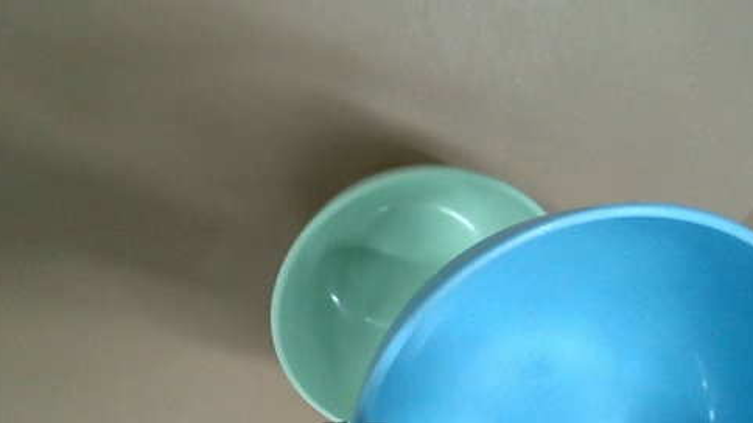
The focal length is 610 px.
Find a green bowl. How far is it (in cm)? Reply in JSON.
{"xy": [381, 238], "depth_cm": 29.9}
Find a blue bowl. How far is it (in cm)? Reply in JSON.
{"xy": [627, 375], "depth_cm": 18.1}
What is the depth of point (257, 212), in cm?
29.2
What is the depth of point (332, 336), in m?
0.304
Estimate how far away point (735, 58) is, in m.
0.296
